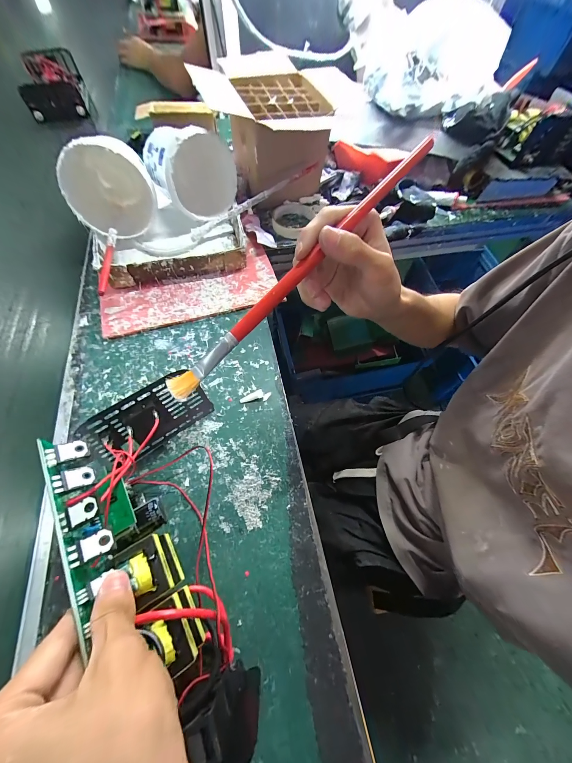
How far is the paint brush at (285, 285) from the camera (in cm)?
18.8
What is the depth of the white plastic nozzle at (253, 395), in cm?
35.3
